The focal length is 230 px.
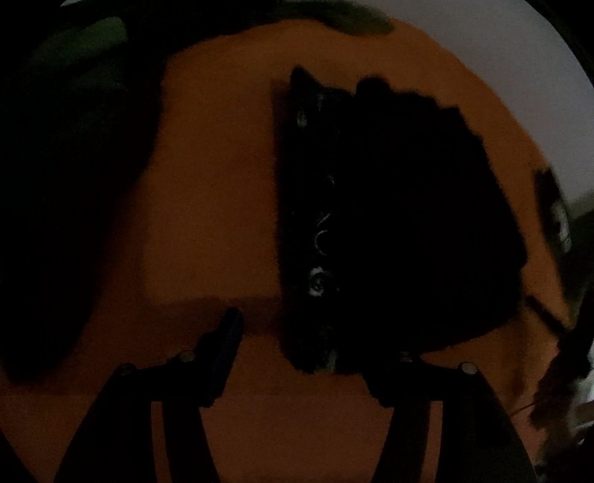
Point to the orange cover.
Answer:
(208, 185)

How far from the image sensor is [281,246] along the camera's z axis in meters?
0.171

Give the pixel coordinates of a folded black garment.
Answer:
[400,223]
